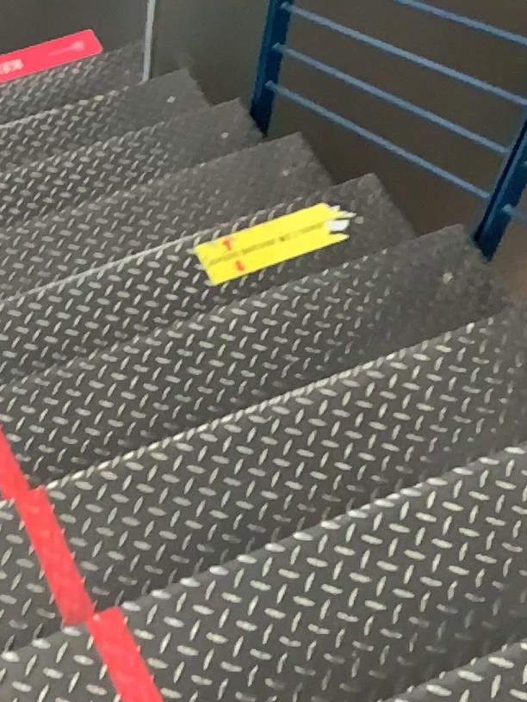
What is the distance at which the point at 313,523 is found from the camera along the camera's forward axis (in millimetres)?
2029

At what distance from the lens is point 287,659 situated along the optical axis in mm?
1829

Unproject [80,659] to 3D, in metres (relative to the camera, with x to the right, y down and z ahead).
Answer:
(-0.24, 0.41, 1.83)

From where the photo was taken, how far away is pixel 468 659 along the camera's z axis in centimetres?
174

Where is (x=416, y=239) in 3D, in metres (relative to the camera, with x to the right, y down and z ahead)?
(0.31, -0.23, 2.82)

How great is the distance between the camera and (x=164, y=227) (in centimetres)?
303

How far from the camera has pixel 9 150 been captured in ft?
11.5

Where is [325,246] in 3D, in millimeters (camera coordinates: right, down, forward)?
(127, -215, 2831)

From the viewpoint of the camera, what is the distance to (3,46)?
13.8ft

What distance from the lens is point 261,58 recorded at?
4.21 meters

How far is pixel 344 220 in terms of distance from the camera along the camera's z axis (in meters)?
2.91

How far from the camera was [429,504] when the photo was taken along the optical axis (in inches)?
79.6
